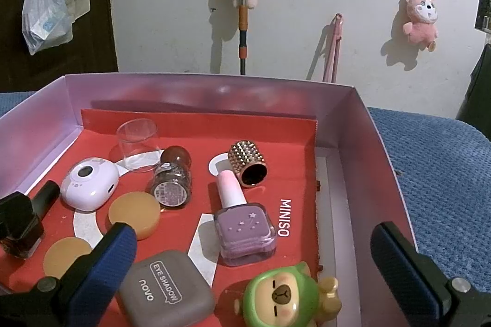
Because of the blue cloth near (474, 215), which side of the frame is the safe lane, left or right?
Left
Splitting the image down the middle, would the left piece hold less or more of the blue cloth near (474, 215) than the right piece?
Less
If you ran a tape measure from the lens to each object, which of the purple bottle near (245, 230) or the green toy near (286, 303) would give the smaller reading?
The green toy
